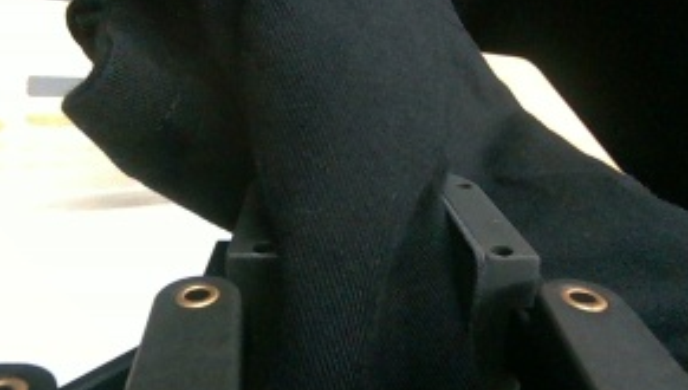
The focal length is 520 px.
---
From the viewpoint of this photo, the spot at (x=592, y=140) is 67.3 cm away.
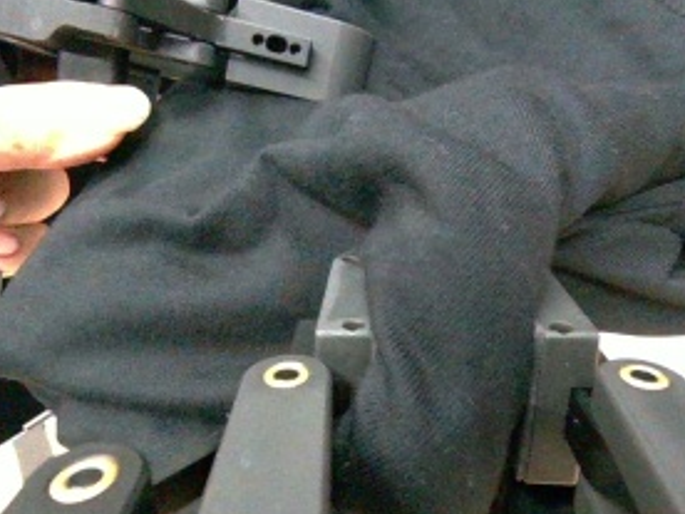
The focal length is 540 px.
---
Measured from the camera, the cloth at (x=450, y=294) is 7.5 cm away.
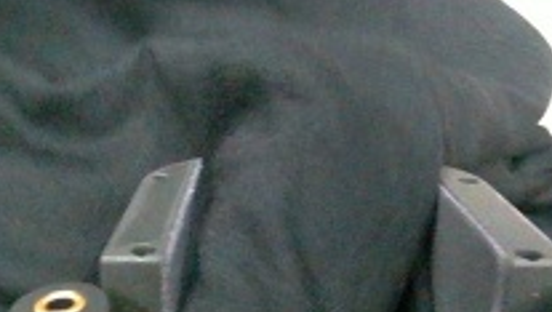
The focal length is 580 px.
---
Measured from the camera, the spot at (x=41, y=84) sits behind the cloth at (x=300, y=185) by 6.8 cm.
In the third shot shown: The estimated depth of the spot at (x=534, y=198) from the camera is 15.4 cm.
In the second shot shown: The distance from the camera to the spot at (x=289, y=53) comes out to 15.0 cm.
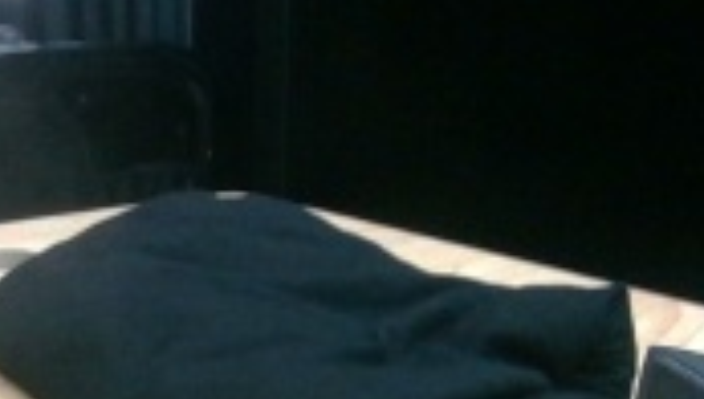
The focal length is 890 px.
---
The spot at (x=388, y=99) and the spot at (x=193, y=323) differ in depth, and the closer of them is the spot at (x=193, y=323).
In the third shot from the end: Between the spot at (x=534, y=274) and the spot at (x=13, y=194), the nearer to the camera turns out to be the spot at (x=534, y=274).
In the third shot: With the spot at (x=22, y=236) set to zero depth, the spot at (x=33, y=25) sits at 3.6 cm.
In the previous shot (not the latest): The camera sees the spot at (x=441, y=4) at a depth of 19.1 cm.
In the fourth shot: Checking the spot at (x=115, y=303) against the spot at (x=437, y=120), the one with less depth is the spot at (x=115, y=303).
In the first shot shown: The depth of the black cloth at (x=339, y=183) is 8.0 cm.
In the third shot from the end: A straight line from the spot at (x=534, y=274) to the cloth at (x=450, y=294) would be 1.5 cm long.
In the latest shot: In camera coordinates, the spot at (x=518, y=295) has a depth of 31.0 cm.
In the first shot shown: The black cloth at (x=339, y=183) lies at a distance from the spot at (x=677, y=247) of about 8.8 cm.
